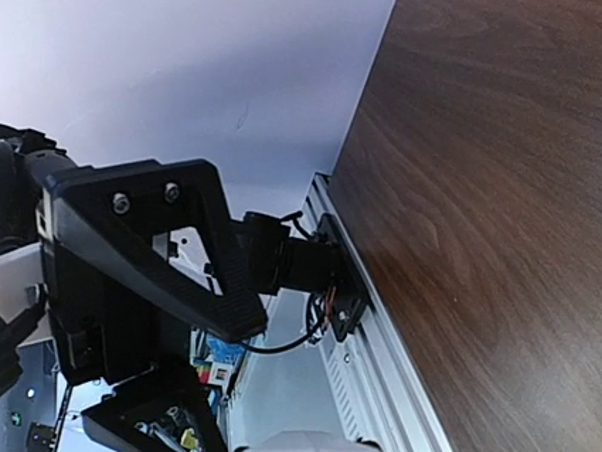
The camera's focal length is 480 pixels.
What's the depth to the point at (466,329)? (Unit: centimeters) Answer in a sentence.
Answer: I'd say 33.1 cm.
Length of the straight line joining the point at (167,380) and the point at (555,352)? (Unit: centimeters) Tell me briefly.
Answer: Best guess: 21.3 cm.
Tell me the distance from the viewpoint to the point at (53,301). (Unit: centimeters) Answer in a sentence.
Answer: The camera is 17.6 cm from the point at (53,301).
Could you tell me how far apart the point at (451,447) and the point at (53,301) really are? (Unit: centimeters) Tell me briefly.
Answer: 27.9 cm
